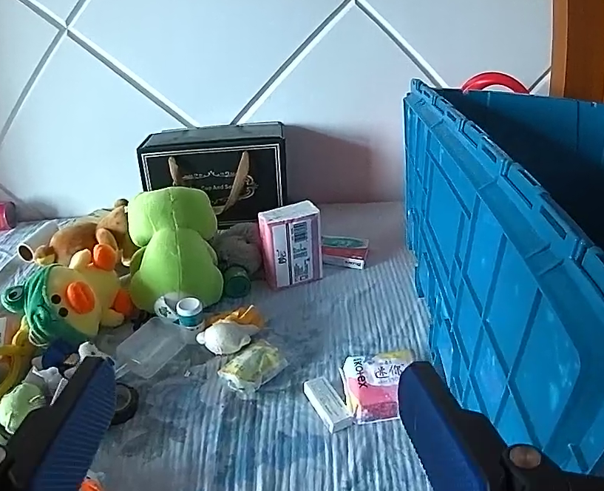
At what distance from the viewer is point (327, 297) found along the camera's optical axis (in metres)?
0.690

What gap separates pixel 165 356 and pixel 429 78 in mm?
745

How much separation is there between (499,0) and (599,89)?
289mm

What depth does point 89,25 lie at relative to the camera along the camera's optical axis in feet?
2.597

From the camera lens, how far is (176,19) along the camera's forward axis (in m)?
0.806

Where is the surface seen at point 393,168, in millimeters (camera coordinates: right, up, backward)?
(204, 168, -984)

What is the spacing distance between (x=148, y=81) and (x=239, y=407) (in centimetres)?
68.8

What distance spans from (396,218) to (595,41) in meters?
0.599

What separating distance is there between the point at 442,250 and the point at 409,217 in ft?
0.679

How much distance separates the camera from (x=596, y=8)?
2.320ft

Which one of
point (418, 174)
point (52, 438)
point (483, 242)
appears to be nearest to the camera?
point (52, 438)

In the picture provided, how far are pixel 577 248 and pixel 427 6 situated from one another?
0.797 m

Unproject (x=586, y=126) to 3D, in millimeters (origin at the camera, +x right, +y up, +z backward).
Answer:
(469, 190, -617)

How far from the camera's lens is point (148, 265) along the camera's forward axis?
0.617 meters

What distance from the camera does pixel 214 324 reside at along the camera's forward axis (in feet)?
1.835

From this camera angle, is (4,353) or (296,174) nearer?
(4,353)

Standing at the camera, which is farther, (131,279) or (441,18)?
(441,18)

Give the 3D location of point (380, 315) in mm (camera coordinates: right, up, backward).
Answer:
(114, -100, -648)

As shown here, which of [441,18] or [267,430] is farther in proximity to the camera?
[441,18]

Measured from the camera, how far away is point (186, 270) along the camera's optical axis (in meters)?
0.612

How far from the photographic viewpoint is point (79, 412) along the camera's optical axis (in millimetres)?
94

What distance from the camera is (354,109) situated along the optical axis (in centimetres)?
91.7

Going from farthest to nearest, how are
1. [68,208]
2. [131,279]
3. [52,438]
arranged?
[68,208] → [131,279] → [52,438]
